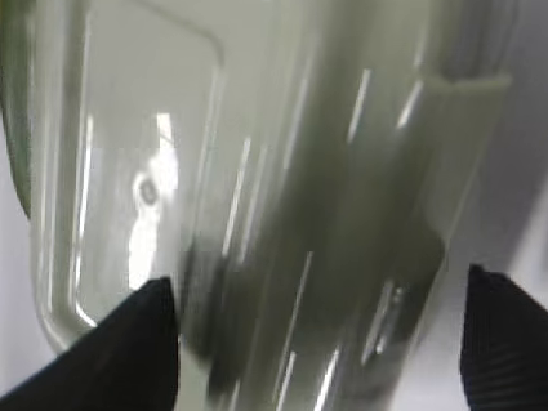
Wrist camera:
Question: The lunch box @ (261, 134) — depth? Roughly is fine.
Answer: 11 centimeters

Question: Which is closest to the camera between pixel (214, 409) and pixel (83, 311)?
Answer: Pixel (214, 409)

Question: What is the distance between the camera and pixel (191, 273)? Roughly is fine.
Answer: 13 centimeters

